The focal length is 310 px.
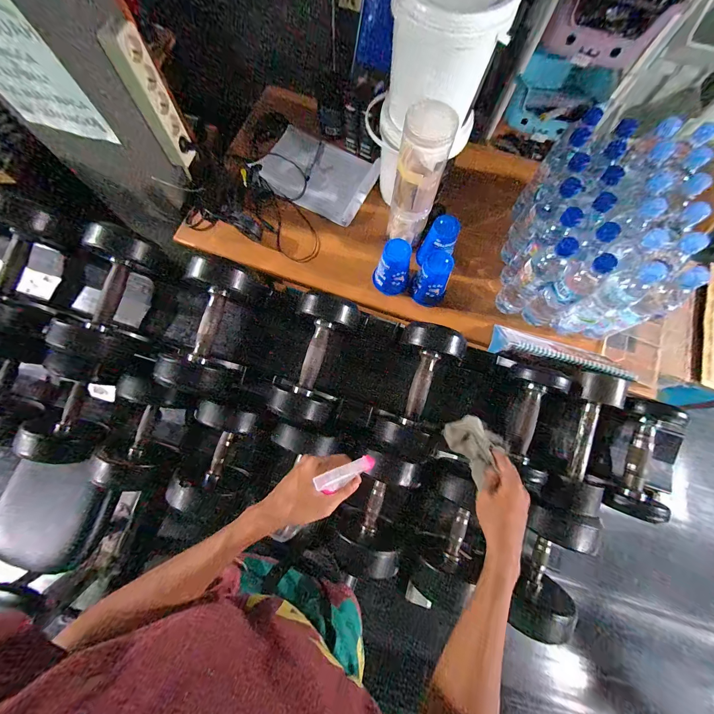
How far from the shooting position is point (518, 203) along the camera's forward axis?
2.471 feet

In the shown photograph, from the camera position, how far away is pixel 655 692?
129.5cm

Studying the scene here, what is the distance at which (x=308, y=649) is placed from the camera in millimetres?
334

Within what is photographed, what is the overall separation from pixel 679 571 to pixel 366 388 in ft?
5.773

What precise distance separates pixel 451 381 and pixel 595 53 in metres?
1.306

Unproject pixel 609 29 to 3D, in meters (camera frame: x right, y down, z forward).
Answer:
(0.810, -1.049, 0.991)

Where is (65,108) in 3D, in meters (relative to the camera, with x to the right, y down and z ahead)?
(-0.534, -0.455, 0.567)

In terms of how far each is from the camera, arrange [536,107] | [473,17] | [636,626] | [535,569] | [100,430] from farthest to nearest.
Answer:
[636,626] > [536,107] > [100,430] > [535,569] > [473,17]

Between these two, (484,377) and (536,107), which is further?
(536,107)

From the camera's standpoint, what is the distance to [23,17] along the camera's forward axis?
44.0 cm

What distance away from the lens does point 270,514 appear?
366 mm

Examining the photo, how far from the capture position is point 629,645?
135.1 centimetres

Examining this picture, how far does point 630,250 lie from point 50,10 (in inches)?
39.64

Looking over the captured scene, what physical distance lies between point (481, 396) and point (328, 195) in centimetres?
61.7

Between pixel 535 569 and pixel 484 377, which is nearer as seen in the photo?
pixel 484 377

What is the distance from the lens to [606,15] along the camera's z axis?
96.5cm

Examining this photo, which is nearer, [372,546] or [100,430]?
[372,546]

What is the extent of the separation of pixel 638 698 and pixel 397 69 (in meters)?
2.318

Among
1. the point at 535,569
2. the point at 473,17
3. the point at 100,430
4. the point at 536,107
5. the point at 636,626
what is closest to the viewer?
the point at 473,17

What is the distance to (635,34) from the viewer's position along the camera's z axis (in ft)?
3.245

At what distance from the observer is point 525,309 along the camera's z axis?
2.301ft

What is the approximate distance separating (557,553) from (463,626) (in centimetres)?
146.9

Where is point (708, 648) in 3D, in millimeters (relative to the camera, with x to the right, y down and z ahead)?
(1388, 1152, 1221)
